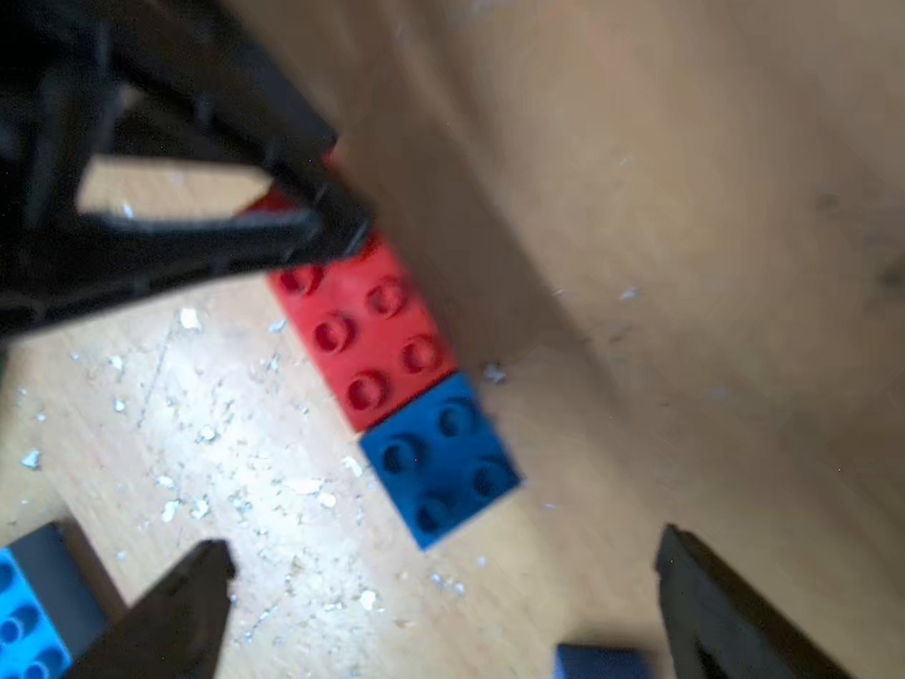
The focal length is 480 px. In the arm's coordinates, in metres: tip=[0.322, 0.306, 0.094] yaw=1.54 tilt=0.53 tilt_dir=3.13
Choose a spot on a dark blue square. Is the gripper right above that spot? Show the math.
Dark blue square: at (436, 454)
Going straight down, the gripper lands at: (433, 514)
Offset right in the image ≈ 0.001 m
Offset up in the image ≈ 0.014 m
Image right, in the arm's axes = (cos(yaw), sin(yaw)) = (cos(1.54), sin(1.54)) = (0.031, 1.000)
Image up, in the arm's axes = (-sin(yaw), cos(yaw)) = (-1.000, 0.031)
Move = offset right * image right + offset up * image up = 0.001 * (0.031, 1.000) + 0.014 * (-1.000, 0.031) = (-0.014, 0.001) m
Goal = tip + move = (0.322, 0.306) + (-0.014, 0.001) = (0.308, 0.307) m
Distance to move = sqrt((-0.014)^2 + 0.001^2) = 0.014 m
Lined up (within 0.02 m)? 0.014 < 0.02, so yes
